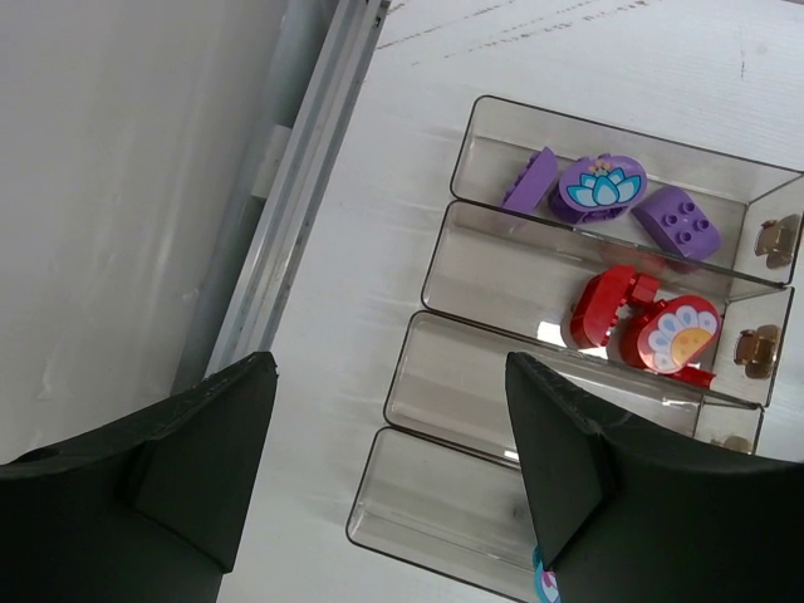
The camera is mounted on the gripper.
Q1. Which way, and how far, should the hand shift sideways to be centered on the purple brick at [537, 176]?
[A] right: 10.3 centimeters
[B] left: 10.3 centimeters
A1. A

Q2. Quick check: fingertips to the purple lego at [598, 189], along the approach axis, how far?
[A] 20.8 centimeters
[B] 4.9 centimeters
[C] 10.1 centimeters
A2. A

Q3. Is the gripper to the left of the purple lego at [598, 189] in the image?
[A] Yes
[B] No
A3. A

Q4. Measured only along the gripper's pointing direction, how far away from the fingertips is the purple brick at [537, 176]?
[A] 21.9 centimeters
[B] 39.1 centimeters
A4. A

